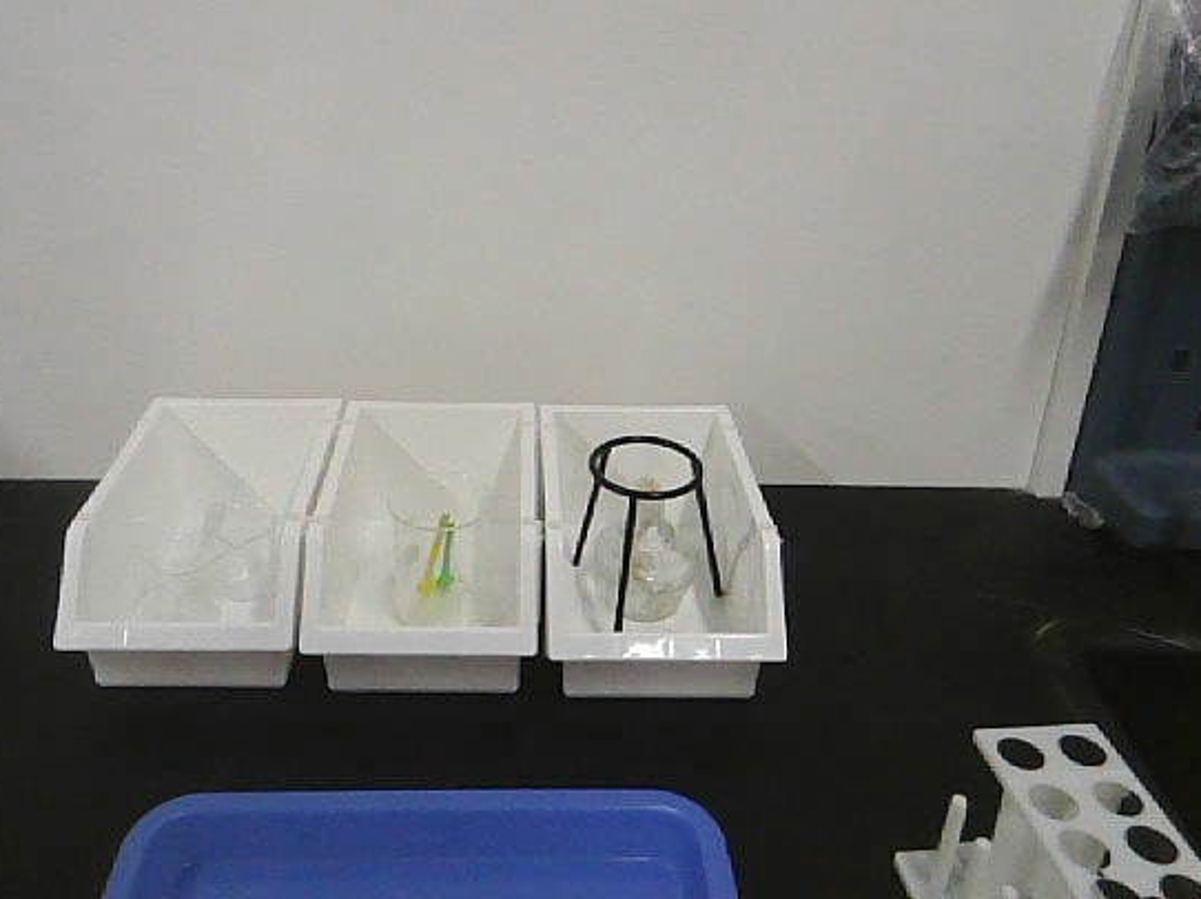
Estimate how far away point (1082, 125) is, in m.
0.855
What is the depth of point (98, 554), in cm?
74.3
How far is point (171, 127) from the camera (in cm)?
87.0
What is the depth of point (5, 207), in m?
0.900
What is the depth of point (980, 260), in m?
0.906
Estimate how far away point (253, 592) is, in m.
0.845
